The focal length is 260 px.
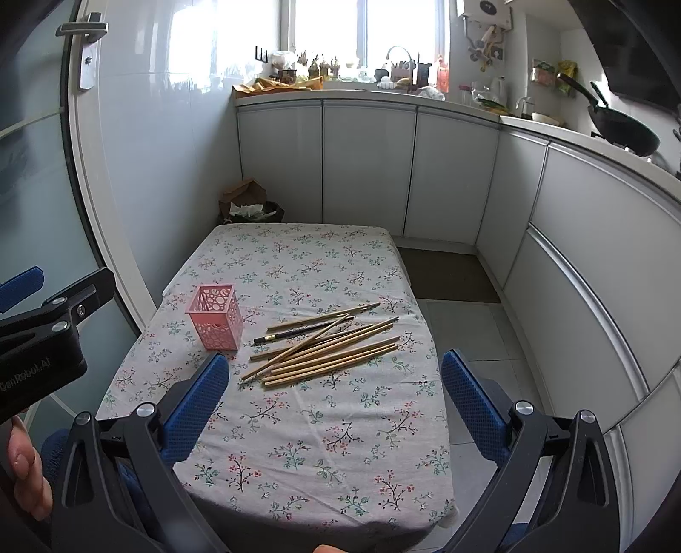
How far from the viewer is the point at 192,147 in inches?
28.79

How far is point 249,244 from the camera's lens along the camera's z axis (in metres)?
0.74

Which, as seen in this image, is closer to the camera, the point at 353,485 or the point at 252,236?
the point at 353,485

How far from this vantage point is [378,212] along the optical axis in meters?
1.21

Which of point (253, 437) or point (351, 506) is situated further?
point (253, 437)

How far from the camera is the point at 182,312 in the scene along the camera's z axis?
0.51 metres

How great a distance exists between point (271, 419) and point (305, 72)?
177.6 cm

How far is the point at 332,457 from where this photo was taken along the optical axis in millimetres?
296

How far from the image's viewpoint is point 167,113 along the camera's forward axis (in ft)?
1.82

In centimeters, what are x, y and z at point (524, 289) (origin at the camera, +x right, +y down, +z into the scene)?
(68.7, 2.9, 77.9)

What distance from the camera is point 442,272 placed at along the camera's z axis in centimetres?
119.3

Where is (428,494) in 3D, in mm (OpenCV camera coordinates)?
(121, 277, 241)

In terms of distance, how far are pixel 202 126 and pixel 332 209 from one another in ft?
2.32

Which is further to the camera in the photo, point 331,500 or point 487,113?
point 487,113

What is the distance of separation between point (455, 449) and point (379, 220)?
1021 millimetres

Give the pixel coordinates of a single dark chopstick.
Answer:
(294, 332)

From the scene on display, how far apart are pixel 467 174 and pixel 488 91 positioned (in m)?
0.64

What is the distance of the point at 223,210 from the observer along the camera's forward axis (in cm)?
100.1
